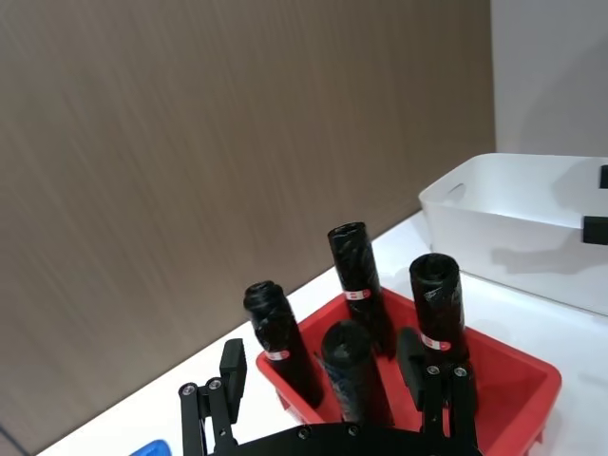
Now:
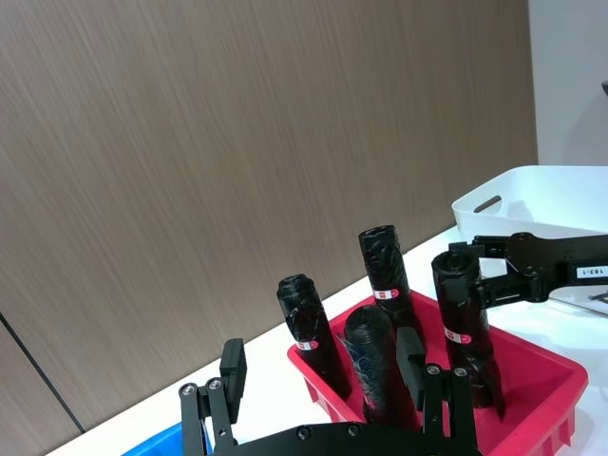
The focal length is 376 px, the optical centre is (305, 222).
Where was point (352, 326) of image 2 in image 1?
[331, 346]
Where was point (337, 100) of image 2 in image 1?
[301, 83]
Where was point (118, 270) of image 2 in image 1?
[59, 278]
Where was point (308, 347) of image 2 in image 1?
[279, 357]
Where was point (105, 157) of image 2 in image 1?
[36, 150]
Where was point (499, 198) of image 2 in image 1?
[462, 184]
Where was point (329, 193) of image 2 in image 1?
[293, 183]
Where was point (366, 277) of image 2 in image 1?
[334, 272]
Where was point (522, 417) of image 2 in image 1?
[495, 416]
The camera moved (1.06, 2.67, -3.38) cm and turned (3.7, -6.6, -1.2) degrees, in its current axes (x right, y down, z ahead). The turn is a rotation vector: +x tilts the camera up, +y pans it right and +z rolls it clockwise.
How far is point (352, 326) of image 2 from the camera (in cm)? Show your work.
Same point in image 1: (331, 346)
Lens distortion: small
With the camera's turn undone = (331, 346) rotated by (-3.7, 6.6, 1.2) degrees = (373, 377)
Shift in y = 377 - 326 = 51 px
Pixels from centre = 377 - 222 = 155 px
Depth = (focal length × move down - pixels from centre × move ahead) / shift = (376 × 2.67 - 155 × (-3.38)) / 51 = (1003.92 - (-523.9)) / 51 = 1527.82 / 51 = 30.0 cm
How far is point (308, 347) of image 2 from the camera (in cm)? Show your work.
Same point in image 1: (279, 357)
Lens distortion: small
With the camera's turn undone = (279, 357) rotated by (-3.7, 6.6, 1.2) degrees = (319, 385)
Shift in y = 385 - 347 = 38 px
Pixels from centre = 385 - 222 = 163 px
Depth = (focal length × move down - pixels from centre × move ahead) / shift = (376 × 2.67 - 163 × (-3.38)) / 38 = (1003.92 - (-550.94)) / 38 = 1554.86 / 38 = 40.9 cm
